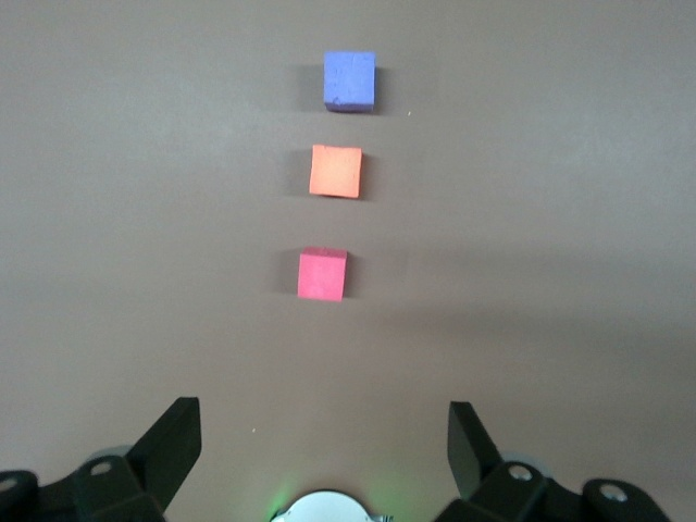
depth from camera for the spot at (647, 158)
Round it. Maybe 58 centimeters.
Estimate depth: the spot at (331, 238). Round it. The spot at (331, 238) sits about 61 centimeters away.
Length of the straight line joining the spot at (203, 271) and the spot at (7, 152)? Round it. My estimate is 32 centimeters.
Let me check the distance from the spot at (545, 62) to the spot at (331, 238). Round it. My estimate is 37 centimeters.
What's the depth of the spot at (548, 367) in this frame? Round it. Approximately 64 centimeters.
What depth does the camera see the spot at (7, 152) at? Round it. About 59 centimeters from the camera.
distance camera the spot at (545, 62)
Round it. Maybe 55 centimeters.
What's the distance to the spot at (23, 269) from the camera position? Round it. 62 centimeters.
